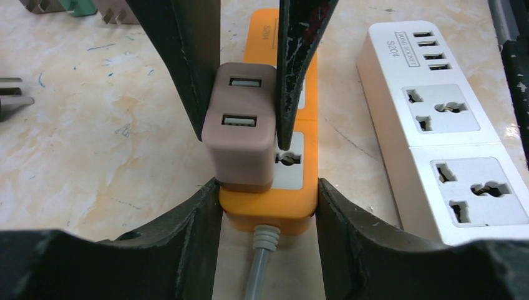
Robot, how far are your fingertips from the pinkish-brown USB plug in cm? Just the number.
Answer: 6.0
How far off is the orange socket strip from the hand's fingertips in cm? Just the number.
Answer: 2.6
